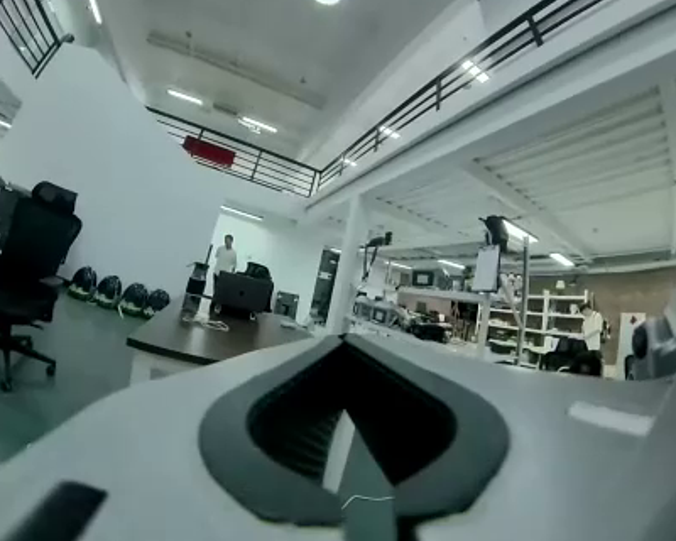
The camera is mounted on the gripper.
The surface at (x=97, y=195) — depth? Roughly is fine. 2.5 metres.
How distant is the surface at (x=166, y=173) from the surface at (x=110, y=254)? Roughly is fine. 1.3 metres.
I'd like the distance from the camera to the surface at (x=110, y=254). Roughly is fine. 2.7 metres.
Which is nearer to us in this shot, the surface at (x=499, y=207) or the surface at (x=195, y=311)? The surface at (x=195, y=311).
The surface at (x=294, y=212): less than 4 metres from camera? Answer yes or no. No.
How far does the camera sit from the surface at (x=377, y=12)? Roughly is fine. 3.1 metres.
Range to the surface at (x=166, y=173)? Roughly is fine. 3.0 metres.
